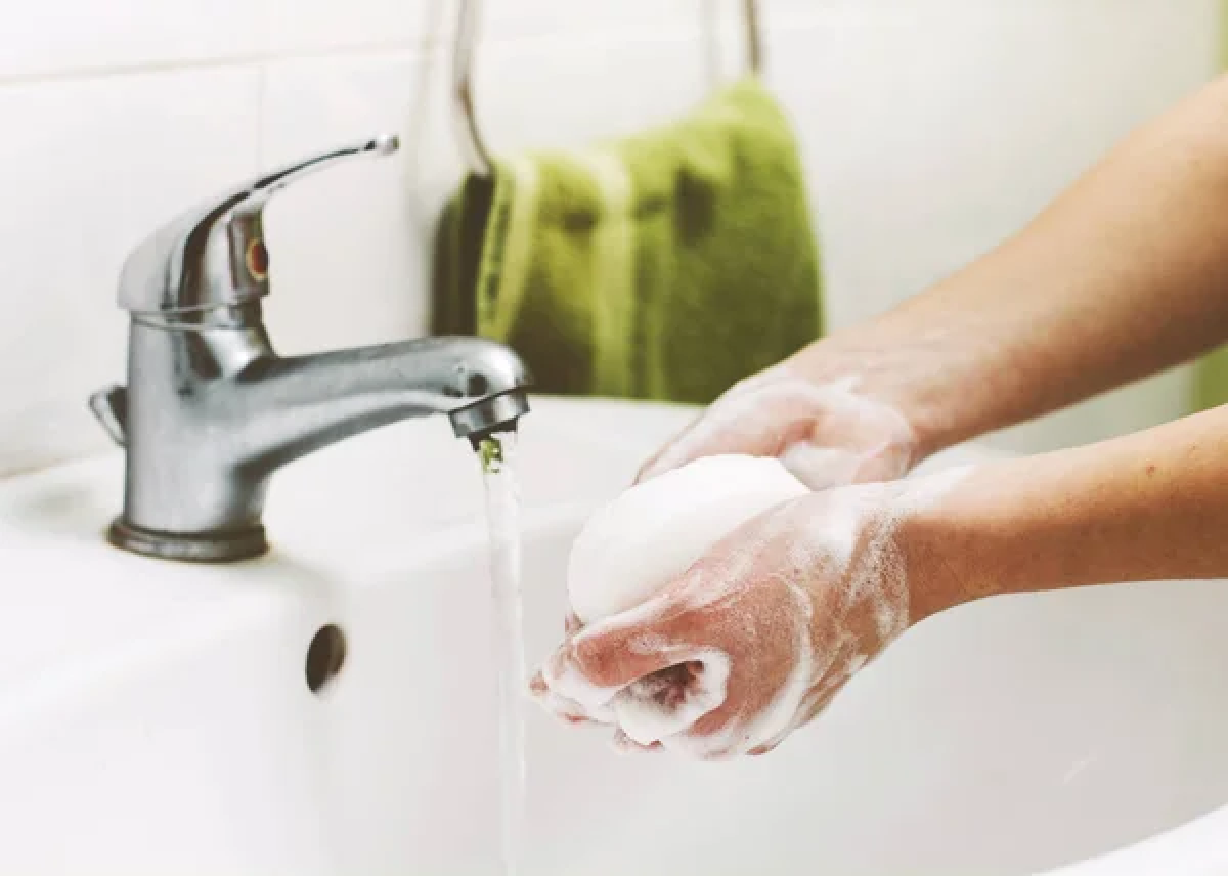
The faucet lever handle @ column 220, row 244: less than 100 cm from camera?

Yes

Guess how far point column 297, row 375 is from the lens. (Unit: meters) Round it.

Around 0.82 m

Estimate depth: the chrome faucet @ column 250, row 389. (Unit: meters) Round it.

Around 0.82 m

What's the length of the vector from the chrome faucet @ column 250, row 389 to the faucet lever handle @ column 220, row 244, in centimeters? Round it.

Around 5 cm

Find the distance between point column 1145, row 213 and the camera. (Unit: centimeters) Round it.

Around 92 cm

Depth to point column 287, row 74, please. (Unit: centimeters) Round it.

Around 94 cm

